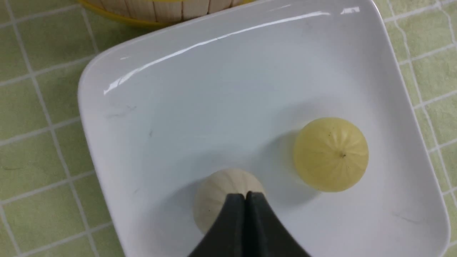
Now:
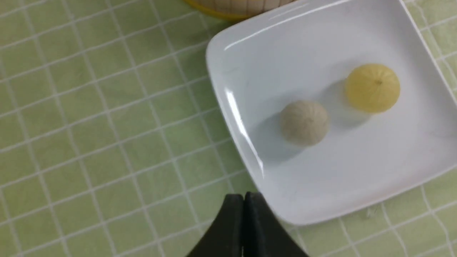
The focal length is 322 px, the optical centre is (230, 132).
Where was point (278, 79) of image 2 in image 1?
[197, 132]
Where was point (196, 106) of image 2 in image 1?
[64, 169]
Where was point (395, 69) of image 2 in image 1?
[362, 126]
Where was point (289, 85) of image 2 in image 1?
[213, 142]
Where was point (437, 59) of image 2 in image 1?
[415, 107]
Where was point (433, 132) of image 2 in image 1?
[402, 217]
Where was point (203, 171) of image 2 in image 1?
out of view
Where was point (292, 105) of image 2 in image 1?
[213, 188]
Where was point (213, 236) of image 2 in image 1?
on the gripper
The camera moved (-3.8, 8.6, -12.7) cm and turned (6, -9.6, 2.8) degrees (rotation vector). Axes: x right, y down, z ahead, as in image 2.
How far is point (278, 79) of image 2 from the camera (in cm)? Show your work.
In image 1: (197, 132)
Lens distortion: small
Corrected for the turn = (197, 132) rotated by (-6, 9.6, -2.8) degrees = (252, 166)
Shift in y = 166 - 79 = 87 px
Pixels from centre = 166 - 132 = 34 px
Depth = (focal length · move down - pixels from centre · move ahead) / shift = (322 · 8.6 - 34 · (-12.7)) / 87 = (2769.2 - (-431.8)) / 87 = 3201 / 87 = 36.8 cm
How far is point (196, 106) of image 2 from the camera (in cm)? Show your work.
In image 1: (64, 169)
Lens distortion: small
Corrected for the turn = (64, 169) rotated by (-6, 9.6, -2.8) degrees = (128, 207)
Shift in y = 207 - 106 = 101 px
Pixels from centre = 207 - 132 = 75 px
Depth = (focal length · move down - pixels from centre · move ahead) / shift = (322 · 8.6 - 75 · (-12.7)) / 101 = (2769.2 - (-952.5)) / 101 = 3721.7 / 101 = 36.8 cm
